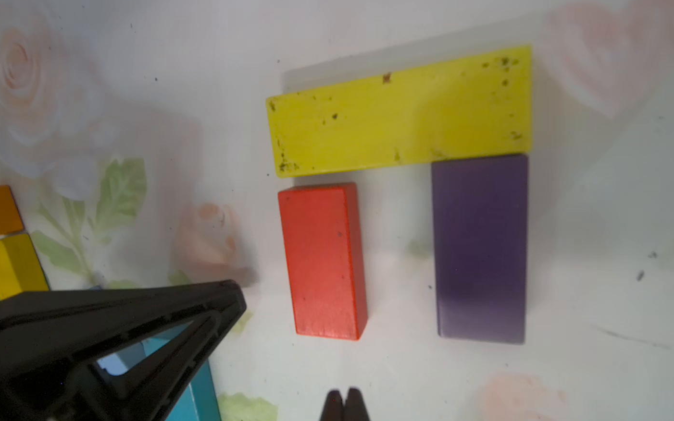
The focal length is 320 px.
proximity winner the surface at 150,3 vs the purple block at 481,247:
The purple block at 481,247.
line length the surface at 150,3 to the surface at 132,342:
13.8 cm.
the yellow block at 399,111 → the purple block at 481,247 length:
5.1 cm.
